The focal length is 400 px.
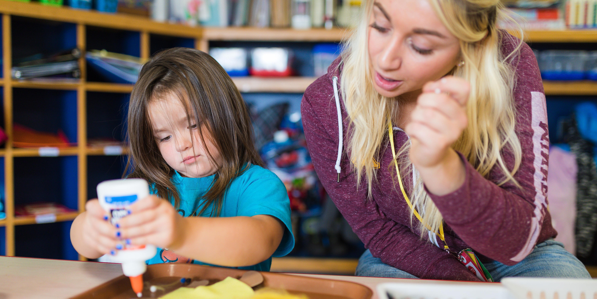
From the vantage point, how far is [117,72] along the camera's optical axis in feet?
6.97

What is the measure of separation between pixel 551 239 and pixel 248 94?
2.09 meters

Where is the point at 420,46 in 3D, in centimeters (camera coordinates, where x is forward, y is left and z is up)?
(72, -22, 18)

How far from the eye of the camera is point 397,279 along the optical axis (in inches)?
26.4

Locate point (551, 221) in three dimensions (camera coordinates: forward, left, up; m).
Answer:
(1.06, -0.66, -0.19)

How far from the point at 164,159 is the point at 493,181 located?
77 cm

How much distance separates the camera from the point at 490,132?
80cm

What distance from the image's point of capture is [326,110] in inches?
40.3

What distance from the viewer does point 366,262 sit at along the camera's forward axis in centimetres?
109

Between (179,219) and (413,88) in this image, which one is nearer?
(179,219)

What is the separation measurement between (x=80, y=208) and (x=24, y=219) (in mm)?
252

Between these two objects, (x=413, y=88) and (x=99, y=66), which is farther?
(x=99, y=66)

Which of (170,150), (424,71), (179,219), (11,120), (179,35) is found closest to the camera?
(179,219)

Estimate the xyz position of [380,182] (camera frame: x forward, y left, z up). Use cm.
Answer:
(101, -21, -8)

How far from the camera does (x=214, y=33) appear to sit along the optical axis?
7.97ft

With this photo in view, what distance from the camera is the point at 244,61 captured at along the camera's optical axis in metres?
2.45

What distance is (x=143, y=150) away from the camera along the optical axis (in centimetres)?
100

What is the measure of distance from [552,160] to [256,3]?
6.44ft

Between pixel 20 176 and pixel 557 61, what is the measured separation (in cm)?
306

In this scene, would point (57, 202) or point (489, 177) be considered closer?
point (489, 177)

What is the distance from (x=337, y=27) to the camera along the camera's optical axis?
2504 millimetres

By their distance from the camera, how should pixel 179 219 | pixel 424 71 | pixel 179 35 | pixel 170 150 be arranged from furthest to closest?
pixel 179 35
pixel 170 150
pixel 424 71
pixel 179 219

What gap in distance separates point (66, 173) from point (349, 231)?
1646mm
